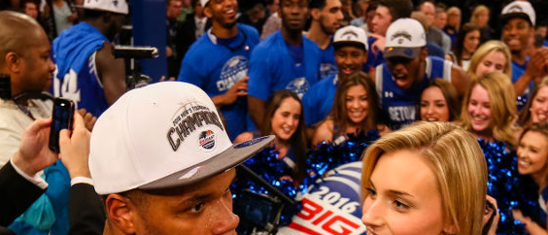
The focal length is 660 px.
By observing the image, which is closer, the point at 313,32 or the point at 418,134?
the point at 418,134

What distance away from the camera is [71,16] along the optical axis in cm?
955

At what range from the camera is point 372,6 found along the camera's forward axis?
7.23 meters

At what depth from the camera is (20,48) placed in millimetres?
2845

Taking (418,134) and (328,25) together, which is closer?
(418,134)

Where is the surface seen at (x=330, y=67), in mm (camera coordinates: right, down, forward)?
(466, -406, 5446)

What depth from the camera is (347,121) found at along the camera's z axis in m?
4.09

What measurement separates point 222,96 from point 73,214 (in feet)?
10.3

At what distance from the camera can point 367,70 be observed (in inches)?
219

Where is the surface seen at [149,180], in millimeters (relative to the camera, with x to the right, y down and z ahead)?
(-225, 113, 1175)

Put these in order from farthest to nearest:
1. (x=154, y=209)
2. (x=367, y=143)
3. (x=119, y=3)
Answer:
1. (x=119, y=3)
2. (x=367, y=143)
3. (x=154, y=209)

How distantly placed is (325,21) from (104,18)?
1794mm

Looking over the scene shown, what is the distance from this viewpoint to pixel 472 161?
172cm

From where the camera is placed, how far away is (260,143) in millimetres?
1361

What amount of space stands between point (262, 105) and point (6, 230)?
10.4 feet

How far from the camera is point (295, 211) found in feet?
8.23

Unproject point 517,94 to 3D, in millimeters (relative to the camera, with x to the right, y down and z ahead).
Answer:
(2001, -183, 5460)

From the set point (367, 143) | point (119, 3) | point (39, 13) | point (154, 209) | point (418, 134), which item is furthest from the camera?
point (39, 13)

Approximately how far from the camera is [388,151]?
1.76 meters

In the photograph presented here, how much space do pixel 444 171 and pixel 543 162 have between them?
6.96 ft

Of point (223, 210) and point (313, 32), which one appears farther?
point (313, 32)

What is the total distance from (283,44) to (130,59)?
4.42 ft

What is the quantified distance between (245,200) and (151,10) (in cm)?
303
